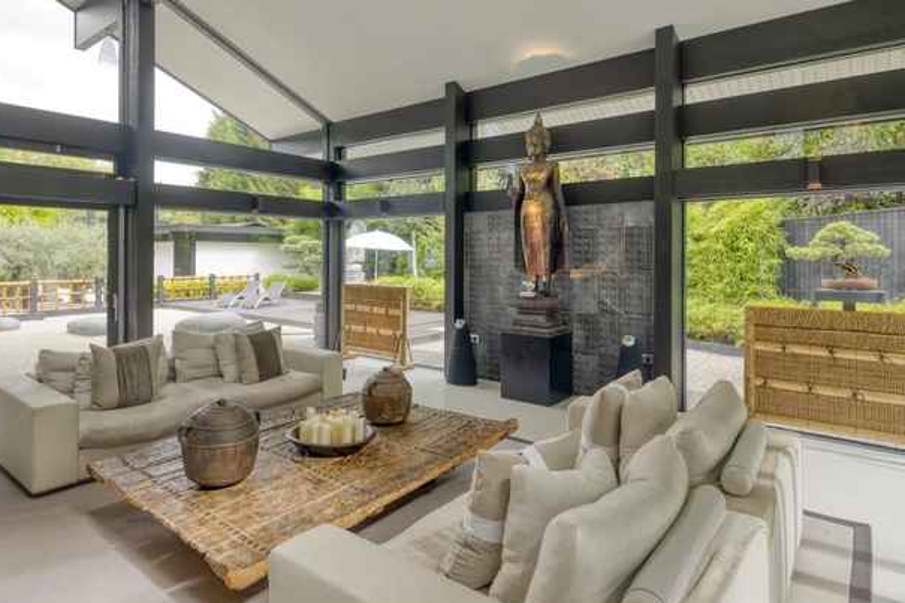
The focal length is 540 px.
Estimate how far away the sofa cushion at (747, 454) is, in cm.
197.9
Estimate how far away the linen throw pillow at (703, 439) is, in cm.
201.2
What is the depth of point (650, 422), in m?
2.094
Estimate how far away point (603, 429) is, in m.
2.098
